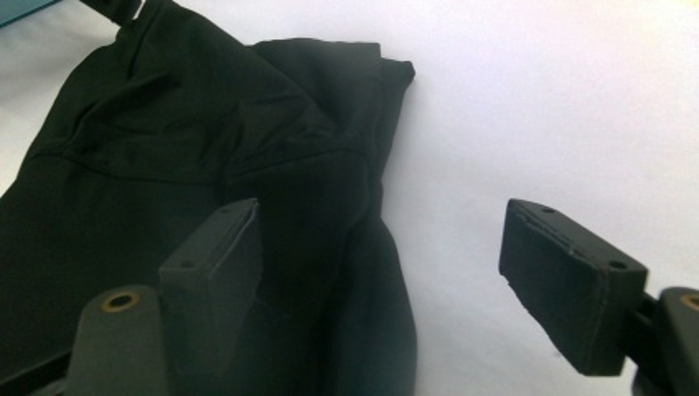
How far apart are the surface at (475, 33) and the surface at (403, 292) in real space, point to point? Give it in inches. No need to be exact.
=> 8
I'm trying to figure out if the surface at (548, 155) or the surface at (403, 292) is closer to the camera. Which?
=> surface at (403, 292)
How far are the surface at (661, 37) and the surface at (571, 32) from each other? Give it in inches. No need to be exact.
=> 2
Estimate the distance between the camera and the surface at (571, 32). Give it in inches. No need to be exact.
=> 10
What distance is the surface at (661, 37) from the camera at? Give it in inches. No need to be exact.
=> 9
